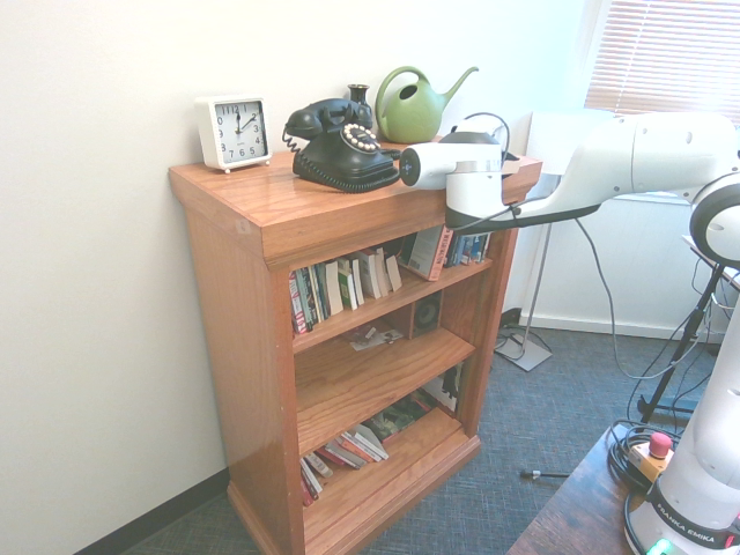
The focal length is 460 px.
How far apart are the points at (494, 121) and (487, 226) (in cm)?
24.7
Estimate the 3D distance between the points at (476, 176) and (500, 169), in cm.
4.8
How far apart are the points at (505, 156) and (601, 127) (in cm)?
35.7
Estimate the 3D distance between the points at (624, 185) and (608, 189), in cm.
2.1
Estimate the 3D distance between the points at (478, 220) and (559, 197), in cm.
13.6
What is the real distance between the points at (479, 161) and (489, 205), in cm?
7.6
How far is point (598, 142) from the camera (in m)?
0.653
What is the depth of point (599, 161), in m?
0.654
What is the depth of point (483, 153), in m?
0.772
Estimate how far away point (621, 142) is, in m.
0.632
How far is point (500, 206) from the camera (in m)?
0.799
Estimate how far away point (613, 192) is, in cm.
67.3
